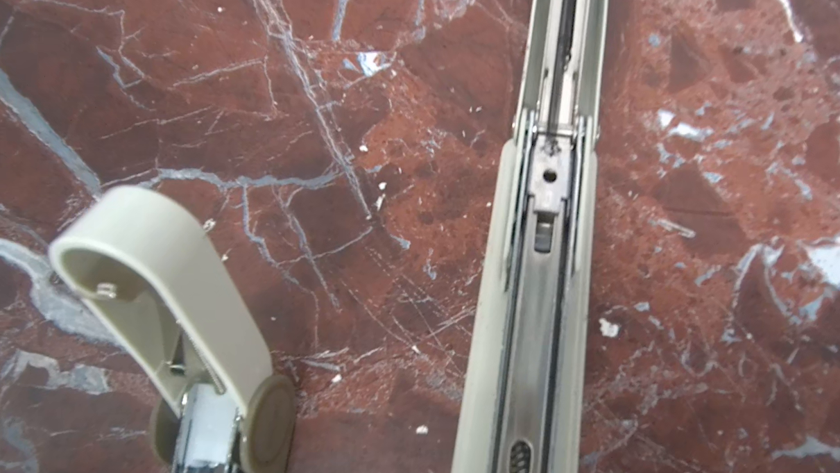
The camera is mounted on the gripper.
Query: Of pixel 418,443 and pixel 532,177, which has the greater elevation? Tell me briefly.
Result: Pixel 532,177 is higher.
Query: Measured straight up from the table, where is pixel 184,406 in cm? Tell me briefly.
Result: It's 2.2 centimetres up.
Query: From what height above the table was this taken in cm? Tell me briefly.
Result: It's 14.9 centimetres up.
